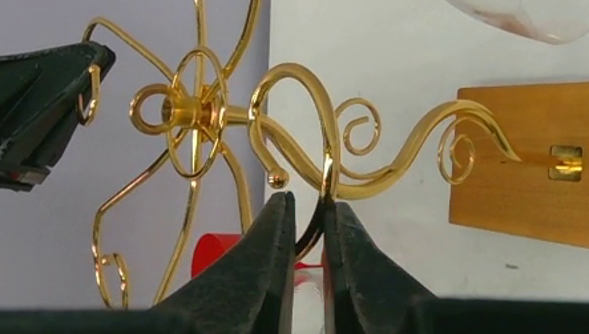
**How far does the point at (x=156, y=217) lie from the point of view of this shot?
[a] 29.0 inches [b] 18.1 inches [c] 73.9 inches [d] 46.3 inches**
[a]

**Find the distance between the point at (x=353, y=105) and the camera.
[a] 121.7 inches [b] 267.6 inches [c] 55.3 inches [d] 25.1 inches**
[d]

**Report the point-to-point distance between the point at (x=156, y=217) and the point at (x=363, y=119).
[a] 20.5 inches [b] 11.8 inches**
[b]

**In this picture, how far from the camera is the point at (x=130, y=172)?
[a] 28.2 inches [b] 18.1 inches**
[a]

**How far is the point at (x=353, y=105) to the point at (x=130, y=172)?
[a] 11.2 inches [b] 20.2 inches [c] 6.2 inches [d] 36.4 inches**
[a]

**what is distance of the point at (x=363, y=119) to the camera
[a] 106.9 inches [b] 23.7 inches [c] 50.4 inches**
[b]

